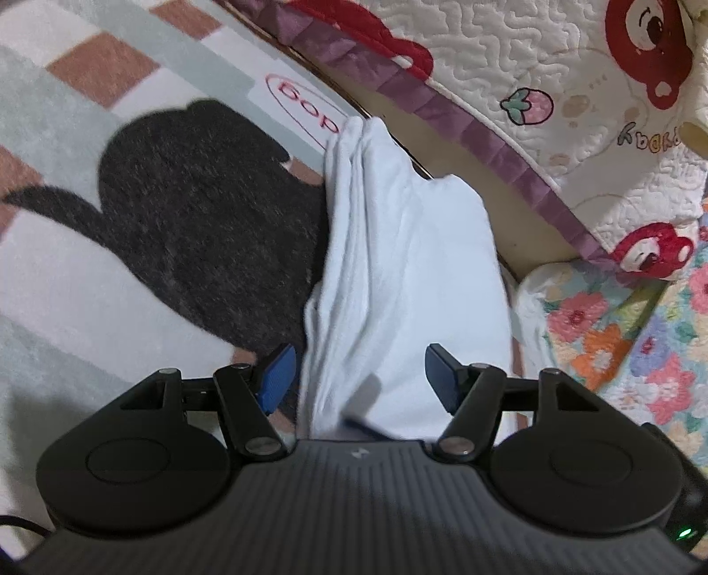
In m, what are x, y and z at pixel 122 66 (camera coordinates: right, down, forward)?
(-0.164, -0.145, 0.151)

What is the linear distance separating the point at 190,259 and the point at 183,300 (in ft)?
0.078

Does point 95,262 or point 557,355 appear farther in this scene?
point 557,355

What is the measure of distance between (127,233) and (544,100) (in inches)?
18.67

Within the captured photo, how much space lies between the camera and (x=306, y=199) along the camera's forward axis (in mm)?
245

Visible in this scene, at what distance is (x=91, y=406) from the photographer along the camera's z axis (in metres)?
0.095

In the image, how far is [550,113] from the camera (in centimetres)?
36.0

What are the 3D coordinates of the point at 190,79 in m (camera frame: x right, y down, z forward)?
(-0.128, -0.149, 0.197)

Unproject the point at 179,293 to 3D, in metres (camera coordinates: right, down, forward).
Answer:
(-0.088, 0.009, 0.147)

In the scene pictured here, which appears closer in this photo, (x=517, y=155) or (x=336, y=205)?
(x=336, y=205)

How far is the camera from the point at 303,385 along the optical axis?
0.177m

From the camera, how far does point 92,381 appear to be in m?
0.099

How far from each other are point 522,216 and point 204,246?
0.511 m

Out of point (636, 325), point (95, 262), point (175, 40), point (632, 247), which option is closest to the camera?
point (95, 262)

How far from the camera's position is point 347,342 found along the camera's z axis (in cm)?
19.5

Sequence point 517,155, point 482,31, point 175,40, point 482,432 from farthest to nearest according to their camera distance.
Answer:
point 517,155
point 482,31
point 175,40
point 482,432

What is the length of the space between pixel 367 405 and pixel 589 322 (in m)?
0.720

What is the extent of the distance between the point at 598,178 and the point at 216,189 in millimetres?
546

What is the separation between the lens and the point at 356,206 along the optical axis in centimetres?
24.1

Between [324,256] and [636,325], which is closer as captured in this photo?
[324,256]

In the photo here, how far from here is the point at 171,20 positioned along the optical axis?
197mm

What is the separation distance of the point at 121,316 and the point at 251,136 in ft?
0.539

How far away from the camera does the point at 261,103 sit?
0.816 feet
